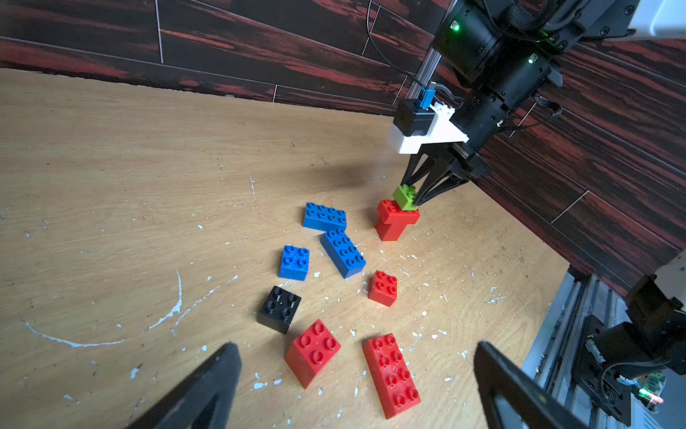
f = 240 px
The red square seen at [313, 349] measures 32 mm across.
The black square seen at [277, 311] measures 31 mm across.
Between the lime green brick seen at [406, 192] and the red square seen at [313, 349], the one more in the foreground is the red square.
